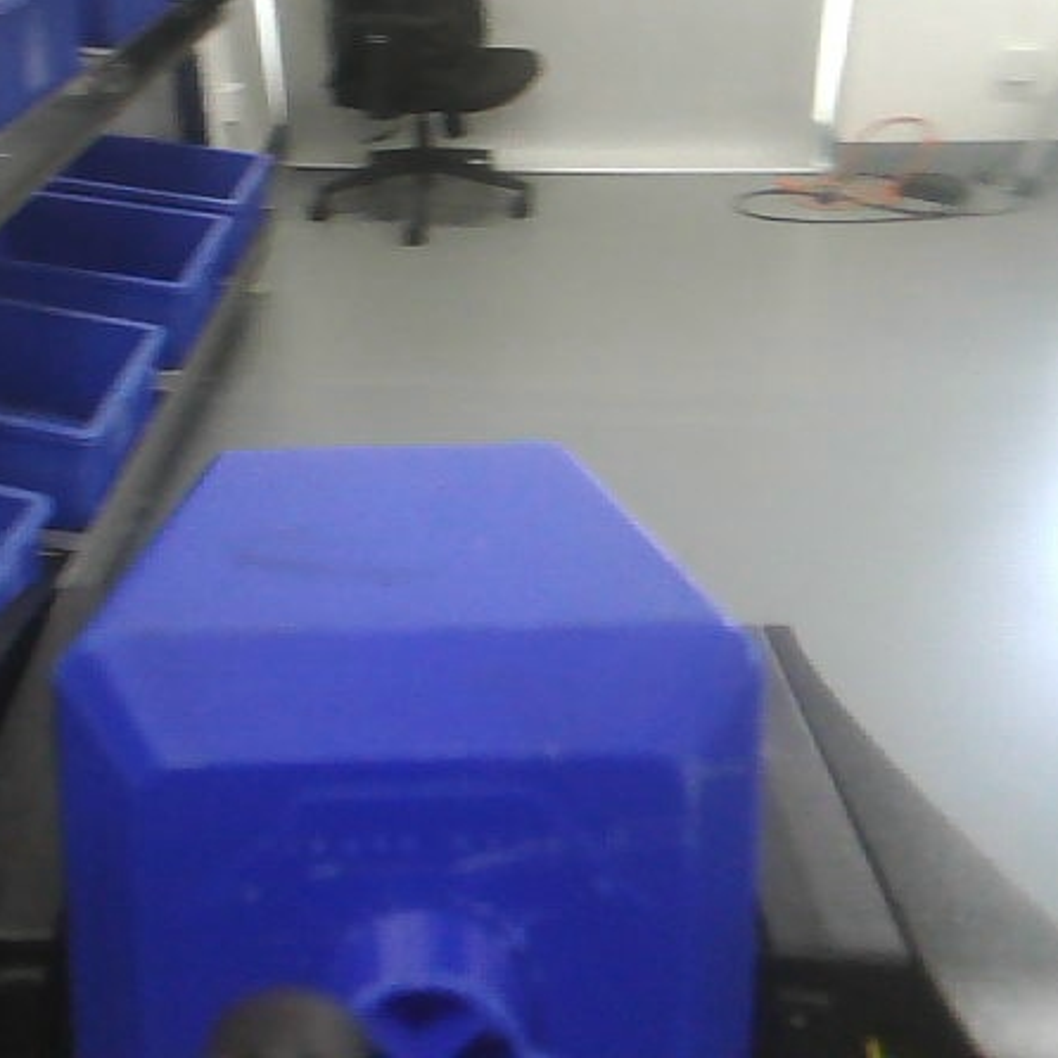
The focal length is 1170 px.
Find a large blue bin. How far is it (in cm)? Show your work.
Position in the image: (406, 724)
Endpoints: (60, 750), (757, 750)
Size in pixels = 757 − 60 = 697 px
Real size ≈ 4.4 cm
Distance from the camera = focal length × real size ÷ size in pixels = 1170 × 4.4 ÷ 697 = 7.4 cm
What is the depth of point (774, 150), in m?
3.453
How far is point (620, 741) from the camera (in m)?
0.071
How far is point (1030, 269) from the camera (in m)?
2.734
